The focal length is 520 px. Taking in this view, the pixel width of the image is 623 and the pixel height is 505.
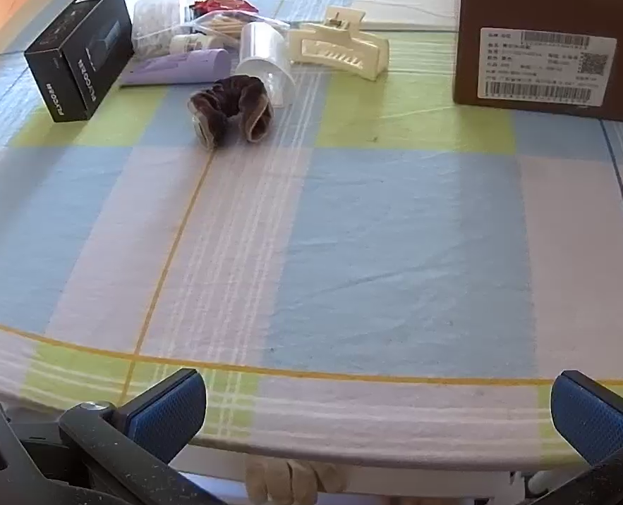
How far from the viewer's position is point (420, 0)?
49.5 cm

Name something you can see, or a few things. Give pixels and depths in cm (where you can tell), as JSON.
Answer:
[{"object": "dark brown scrunchie", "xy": [232, 108], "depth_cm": 37.3}, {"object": "open brown cardboard box", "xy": [592, 7], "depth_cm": 29.1}, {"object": "purple tube", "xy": [179, 67], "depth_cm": 43.2}, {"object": "black box", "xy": [83, 60], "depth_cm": 40.8}, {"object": "clear cup", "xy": [267, 60]}]

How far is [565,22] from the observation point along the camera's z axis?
0.306 m

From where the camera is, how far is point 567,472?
22.5cm

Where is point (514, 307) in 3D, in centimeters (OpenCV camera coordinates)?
(11.3, 3.1, 27.9)

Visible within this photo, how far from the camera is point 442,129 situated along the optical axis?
37.5cm

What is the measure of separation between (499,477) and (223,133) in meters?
0.301

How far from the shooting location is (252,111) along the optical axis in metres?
0.366

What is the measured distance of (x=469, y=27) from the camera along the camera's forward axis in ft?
1.085

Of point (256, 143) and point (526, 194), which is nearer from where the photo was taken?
point (526, 194)

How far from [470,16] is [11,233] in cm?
37.0

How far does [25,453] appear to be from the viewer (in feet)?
0.230

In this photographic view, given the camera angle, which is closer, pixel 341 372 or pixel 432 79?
pixel 341 372

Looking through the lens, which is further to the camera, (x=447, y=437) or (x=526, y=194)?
(x=526, y=194)

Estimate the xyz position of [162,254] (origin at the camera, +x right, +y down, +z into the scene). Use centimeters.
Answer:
(-9.6, 0.1, 33.1)

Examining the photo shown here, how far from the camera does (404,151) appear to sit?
0.363 meters

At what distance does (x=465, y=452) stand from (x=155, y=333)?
181mm

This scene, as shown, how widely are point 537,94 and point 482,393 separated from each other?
9.35 inches
